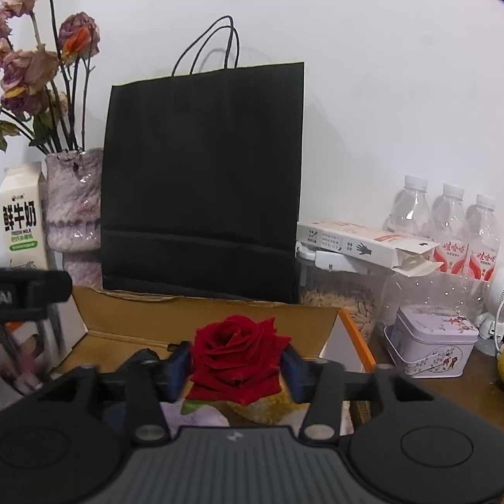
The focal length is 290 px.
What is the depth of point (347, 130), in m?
0.335
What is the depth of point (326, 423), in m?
0.060
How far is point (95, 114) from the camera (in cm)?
41.0
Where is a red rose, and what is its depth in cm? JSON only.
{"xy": [236, 352], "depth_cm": 11.7}
